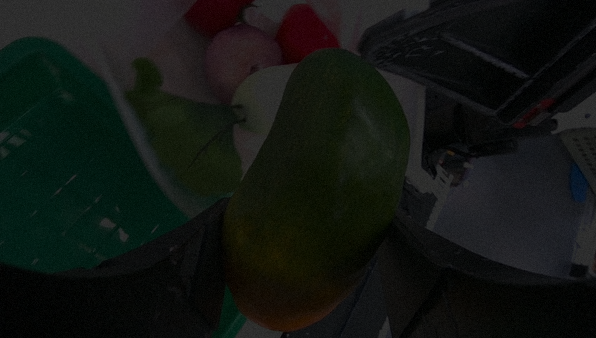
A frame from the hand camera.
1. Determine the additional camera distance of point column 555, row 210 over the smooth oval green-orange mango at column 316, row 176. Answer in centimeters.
50.6 cm
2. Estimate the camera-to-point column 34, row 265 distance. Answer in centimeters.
23.2 cm
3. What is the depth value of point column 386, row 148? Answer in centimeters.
10.1 cm
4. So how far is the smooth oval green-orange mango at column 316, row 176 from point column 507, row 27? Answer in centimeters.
11.7 cm
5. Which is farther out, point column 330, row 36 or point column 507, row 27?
Point column 330, row 36
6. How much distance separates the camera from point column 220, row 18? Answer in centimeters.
27.3 cm
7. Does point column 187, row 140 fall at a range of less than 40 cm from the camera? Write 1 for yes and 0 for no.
1
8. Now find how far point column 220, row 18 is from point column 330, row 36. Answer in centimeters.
10.2 cm
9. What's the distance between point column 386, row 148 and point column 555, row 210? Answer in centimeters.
69.8 cm
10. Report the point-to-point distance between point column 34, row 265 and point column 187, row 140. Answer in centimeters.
17.2 cm
